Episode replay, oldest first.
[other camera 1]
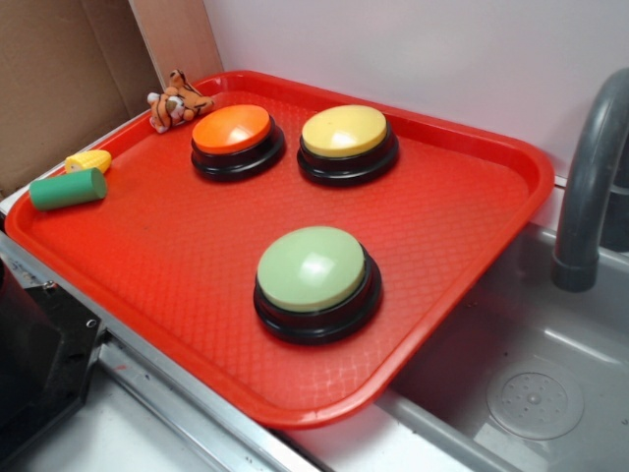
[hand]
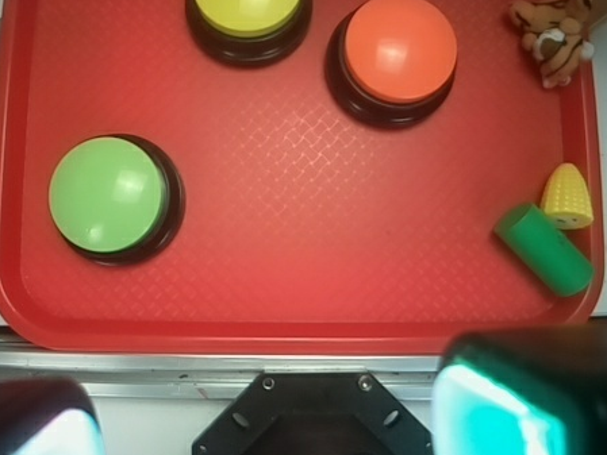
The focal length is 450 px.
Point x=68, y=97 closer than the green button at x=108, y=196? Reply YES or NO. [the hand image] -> NO
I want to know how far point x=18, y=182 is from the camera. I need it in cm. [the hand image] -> 28.2 centimeters
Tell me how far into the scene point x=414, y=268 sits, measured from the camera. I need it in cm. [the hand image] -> 29.8 centimeters
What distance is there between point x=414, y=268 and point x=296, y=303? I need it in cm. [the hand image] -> 8.1 centimeters
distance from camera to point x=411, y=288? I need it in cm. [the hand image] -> 29.6 centimeters
